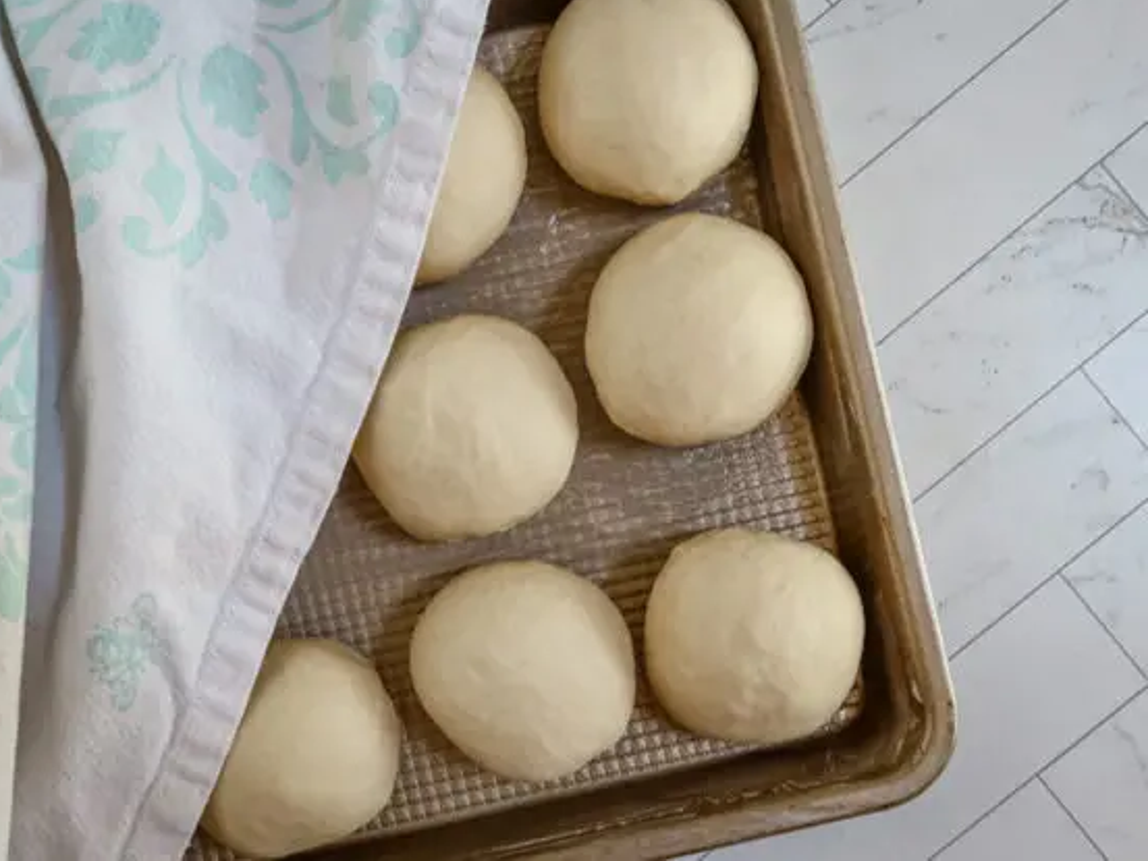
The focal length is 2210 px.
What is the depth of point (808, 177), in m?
0.69
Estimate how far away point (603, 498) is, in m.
0.73
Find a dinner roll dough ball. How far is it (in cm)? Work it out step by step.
Pixel: (696, 330)
Endpoints: (623, 428), (767, 237)
Apparent span = √((767 - 623)² + (428 - 237)²) = 239 px
True span ≈ 7.5 cm
Depth = focal length × true span / apparent span = 2210 × 7.5 / 239 = 69.4 cm
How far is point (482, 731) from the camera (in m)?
0.69
